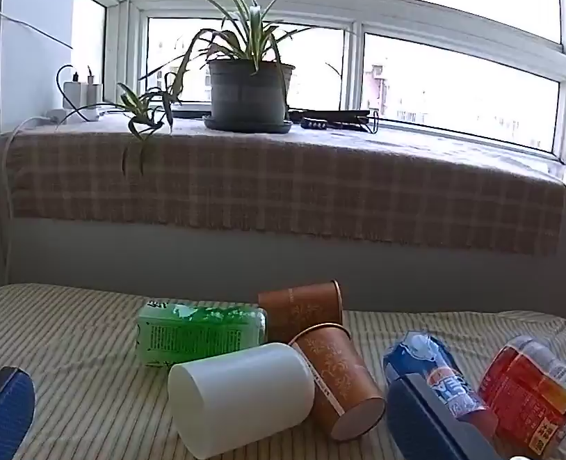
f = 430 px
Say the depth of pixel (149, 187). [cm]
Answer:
57.9 centimeters
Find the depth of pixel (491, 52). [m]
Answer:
1.288 meters
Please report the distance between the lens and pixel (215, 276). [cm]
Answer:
62.2 centimeters
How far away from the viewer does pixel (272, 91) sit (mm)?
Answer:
666 millimeters
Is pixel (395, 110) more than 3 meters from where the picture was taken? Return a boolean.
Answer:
False
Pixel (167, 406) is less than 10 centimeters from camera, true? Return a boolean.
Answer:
False
